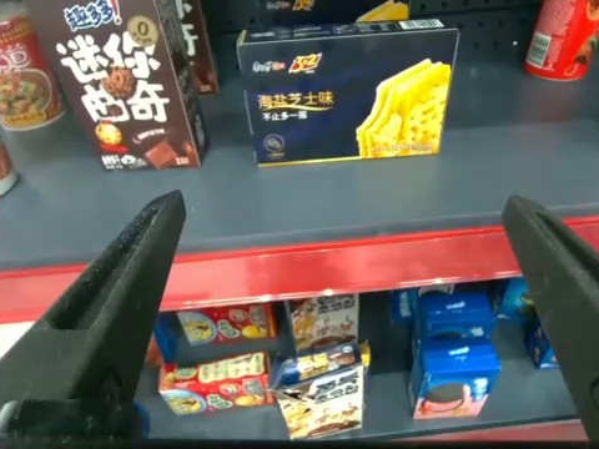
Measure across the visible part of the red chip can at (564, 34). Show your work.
Actual size: about 6.5 cm
Edges: (536, 26), (595, 44)
Size in pixels = sqrt((595 - 536)^2 + (44 - 26)^2) = 62 px
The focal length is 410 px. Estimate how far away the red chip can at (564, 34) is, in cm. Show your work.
Depth = focal length * actual size / size in pixels = 410 * 6.5 / 62 = 43.0 cm
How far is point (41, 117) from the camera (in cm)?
44.1
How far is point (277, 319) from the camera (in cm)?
65.2
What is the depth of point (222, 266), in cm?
29.4
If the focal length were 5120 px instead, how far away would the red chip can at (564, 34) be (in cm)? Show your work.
Depth = focal length * actual size / size in pixels = 5120 * 6.5 / 62 = 536.8 cm
